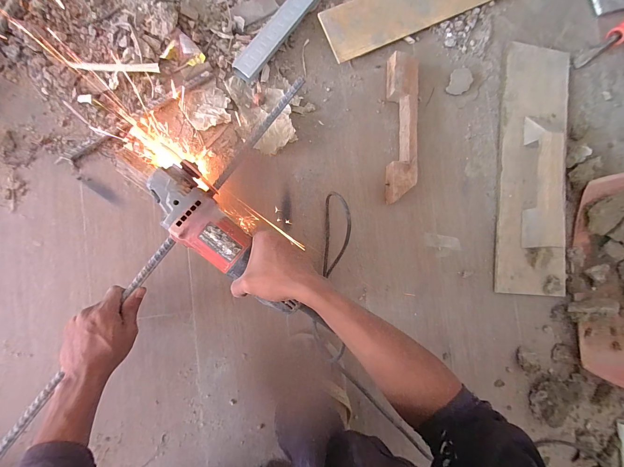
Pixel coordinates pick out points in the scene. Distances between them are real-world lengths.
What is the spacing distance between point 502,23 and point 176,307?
82.7 centimetres

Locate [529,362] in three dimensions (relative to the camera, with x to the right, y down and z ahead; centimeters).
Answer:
(40.7, 24.1, 53.4)

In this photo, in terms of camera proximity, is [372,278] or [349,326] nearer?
[349,326]

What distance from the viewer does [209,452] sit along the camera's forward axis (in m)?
0.45

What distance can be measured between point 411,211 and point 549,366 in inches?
16.55

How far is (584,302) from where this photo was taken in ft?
1.80

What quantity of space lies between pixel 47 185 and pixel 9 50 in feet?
0.69

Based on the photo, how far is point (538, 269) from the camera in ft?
1.82

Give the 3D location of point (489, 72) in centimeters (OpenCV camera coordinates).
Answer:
(35.7, -32.4, 57.3)

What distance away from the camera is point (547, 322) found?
57.0 cm

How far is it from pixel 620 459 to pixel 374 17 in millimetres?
980

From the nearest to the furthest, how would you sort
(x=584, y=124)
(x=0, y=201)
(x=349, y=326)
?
(x=349, y=326), (x=0, y=201), (x=584, y=124)

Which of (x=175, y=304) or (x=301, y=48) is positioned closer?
(x=175, y=304)

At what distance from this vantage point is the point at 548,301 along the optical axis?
56.5cm

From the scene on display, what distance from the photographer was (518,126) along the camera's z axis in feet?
1.86

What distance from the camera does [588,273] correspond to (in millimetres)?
560

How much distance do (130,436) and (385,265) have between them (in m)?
0.49

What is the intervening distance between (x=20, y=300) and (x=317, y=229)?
0.46m

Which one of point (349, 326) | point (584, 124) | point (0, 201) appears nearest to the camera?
point (349, 326)

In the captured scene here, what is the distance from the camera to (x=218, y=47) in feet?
1.57

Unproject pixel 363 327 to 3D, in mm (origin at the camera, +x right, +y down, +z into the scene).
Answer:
(55, 101, 307)

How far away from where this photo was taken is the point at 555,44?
23.45 inches

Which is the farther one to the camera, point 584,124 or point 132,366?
point 584,124
